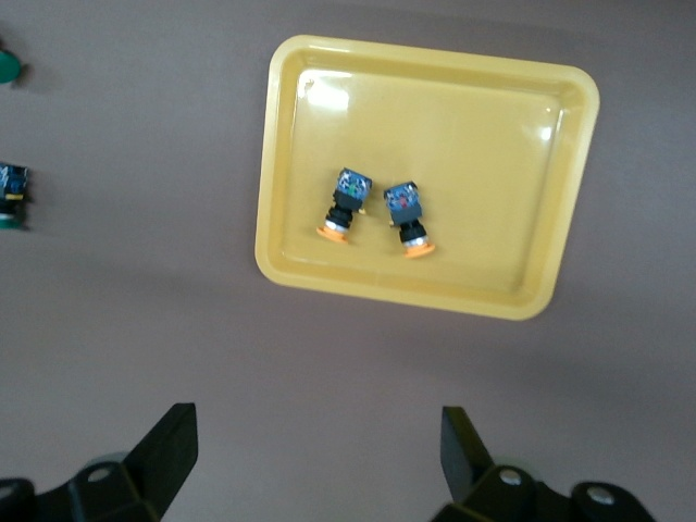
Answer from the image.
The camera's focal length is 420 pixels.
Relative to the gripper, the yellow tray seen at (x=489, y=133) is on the right.
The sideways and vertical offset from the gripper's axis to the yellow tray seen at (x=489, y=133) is 164 millimeters right and 165 millimeters up.
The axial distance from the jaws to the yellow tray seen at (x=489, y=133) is 308 millimeters.
